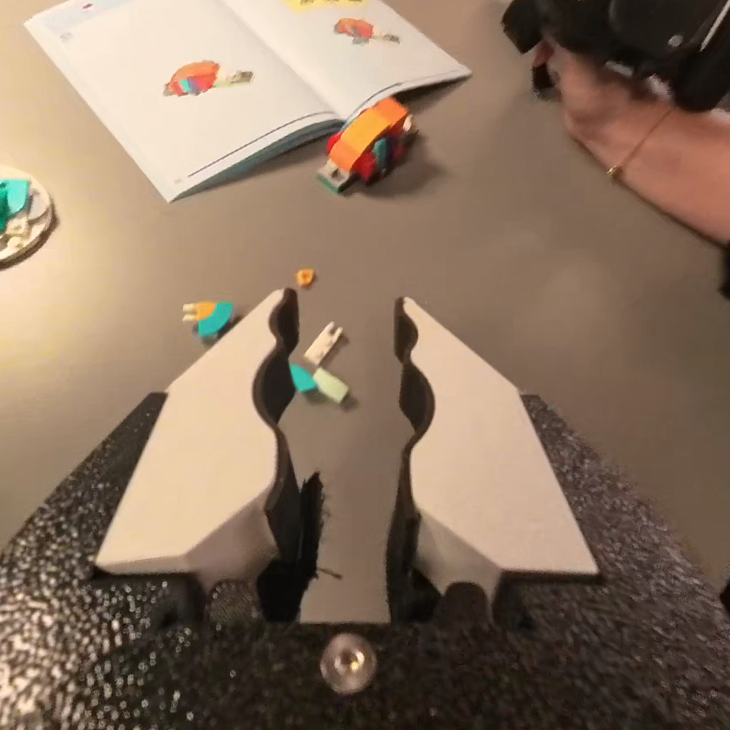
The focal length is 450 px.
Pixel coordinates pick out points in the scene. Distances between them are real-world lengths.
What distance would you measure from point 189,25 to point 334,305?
0.712 feet

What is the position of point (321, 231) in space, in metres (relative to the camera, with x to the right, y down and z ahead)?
(-0.025, -0.076, 0.247)

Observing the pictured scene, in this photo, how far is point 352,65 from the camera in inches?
11.56

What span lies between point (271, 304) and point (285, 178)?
0.16m

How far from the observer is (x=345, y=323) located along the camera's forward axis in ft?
0.74

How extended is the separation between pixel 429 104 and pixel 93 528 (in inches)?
13.09

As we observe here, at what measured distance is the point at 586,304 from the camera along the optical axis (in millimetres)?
264

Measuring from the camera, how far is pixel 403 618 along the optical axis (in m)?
0.18

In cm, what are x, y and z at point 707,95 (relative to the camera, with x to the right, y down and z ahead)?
(18.8, -15.0, 25.4)

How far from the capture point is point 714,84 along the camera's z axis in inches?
9.65

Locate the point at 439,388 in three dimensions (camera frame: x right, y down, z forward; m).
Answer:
(0.015, 0.004, 0.097)

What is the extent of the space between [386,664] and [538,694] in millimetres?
16

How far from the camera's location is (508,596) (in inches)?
2.58

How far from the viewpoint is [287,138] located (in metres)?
0.26

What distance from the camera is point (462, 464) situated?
0.08m

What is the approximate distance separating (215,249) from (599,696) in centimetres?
22.6

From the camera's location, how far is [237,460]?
7.9cm
